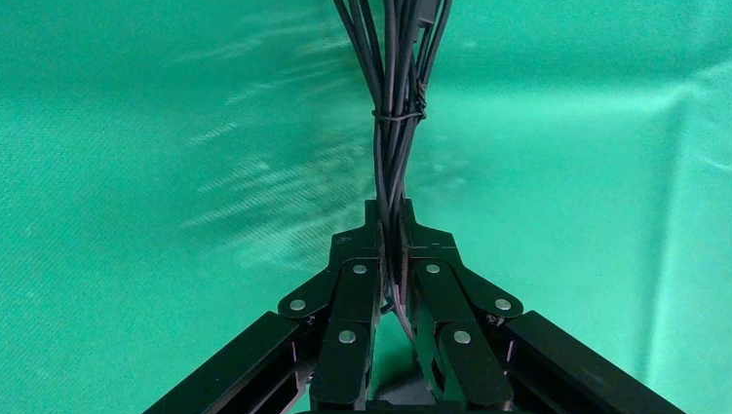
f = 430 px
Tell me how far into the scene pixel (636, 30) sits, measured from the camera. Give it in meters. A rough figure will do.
0.19m
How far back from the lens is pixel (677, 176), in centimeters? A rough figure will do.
21cm
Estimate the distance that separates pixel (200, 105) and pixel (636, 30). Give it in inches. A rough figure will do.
8in
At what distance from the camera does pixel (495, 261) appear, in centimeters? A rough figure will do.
21cm
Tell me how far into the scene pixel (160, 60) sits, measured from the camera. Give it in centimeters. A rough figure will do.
16cm
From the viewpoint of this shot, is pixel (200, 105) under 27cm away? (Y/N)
Y
